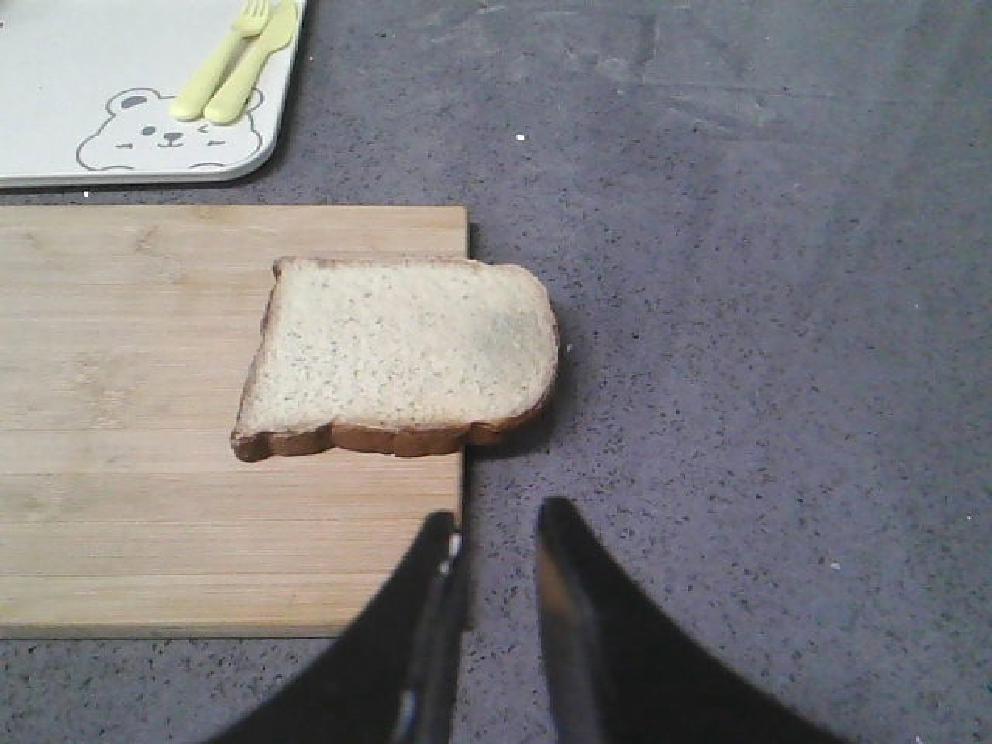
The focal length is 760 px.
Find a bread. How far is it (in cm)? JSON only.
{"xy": [408, 357], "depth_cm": 34.3}
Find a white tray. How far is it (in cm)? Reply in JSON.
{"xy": [95, 68], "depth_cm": 55.0}
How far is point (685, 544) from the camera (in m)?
0.321
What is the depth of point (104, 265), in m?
0.404
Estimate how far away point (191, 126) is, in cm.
50.5
